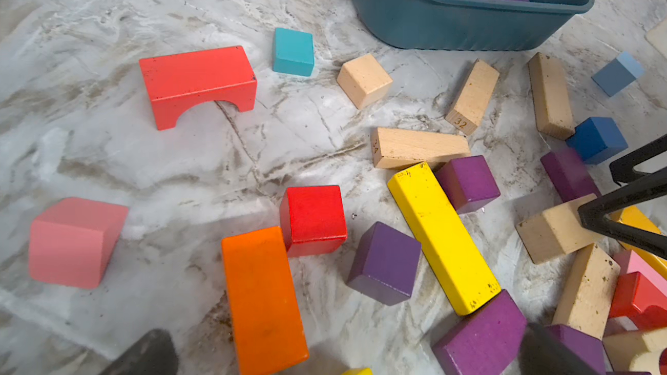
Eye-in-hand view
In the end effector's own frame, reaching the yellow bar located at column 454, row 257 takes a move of 6.4cm to the right, 6.4cm down and 9.7cm forward.
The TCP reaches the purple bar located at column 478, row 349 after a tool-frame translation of 7.1cm to the right, 9.0cm down and 6.0cm forward.
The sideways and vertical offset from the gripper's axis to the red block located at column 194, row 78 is 8.6cm to the left and 3.3cm up.
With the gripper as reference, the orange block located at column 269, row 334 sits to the left.
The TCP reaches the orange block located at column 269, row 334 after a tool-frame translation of 3.4cm to the left, 4.5cm down and 3.5cm forward.
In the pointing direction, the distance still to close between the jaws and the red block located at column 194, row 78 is 12.6cm.
